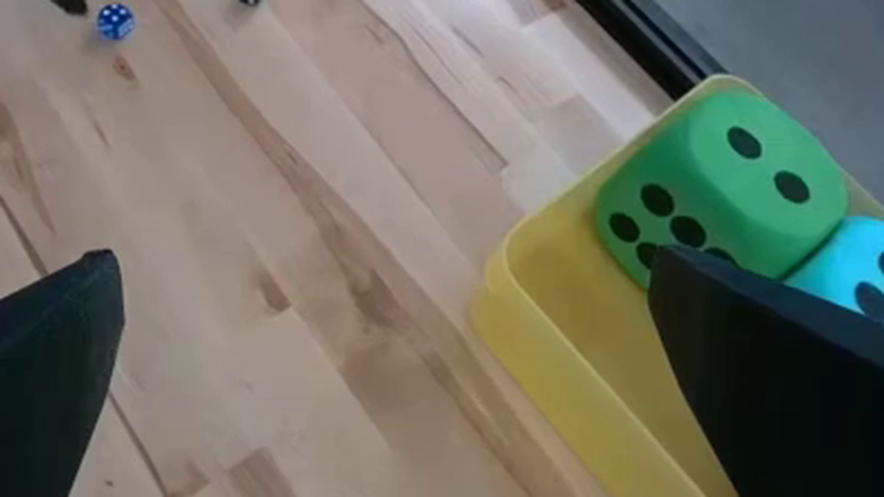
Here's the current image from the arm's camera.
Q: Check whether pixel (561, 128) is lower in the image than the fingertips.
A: no
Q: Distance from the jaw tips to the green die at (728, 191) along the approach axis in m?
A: 0.19 m
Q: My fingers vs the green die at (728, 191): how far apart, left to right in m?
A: right 0.16 m
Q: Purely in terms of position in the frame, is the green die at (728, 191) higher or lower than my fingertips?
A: higher
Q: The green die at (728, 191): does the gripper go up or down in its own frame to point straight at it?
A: down
